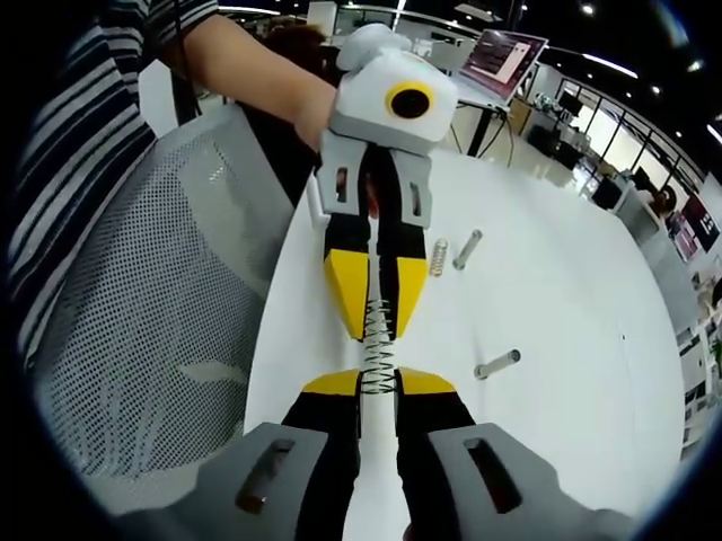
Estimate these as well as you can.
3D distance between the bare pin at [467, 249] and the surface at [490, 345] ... 0.11 m
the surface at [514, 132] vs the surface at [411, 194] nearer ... the surface at [411, 194]
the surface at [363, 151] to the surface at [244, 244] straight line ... 0.17 m
